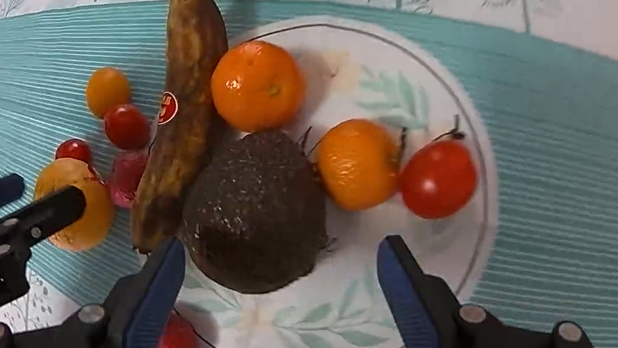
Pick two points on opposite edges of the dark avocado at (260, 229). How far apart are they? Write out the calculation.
Actual size ≈ 6.3 cm
Edges: (220, 149), (288, 283)
Size in pixels = √((288 - 220)² + (283 - 149)²) = 150 px
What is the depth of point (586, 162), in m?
0.143
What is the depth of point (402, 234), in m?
0.166
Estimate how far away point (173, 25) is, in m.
0.183
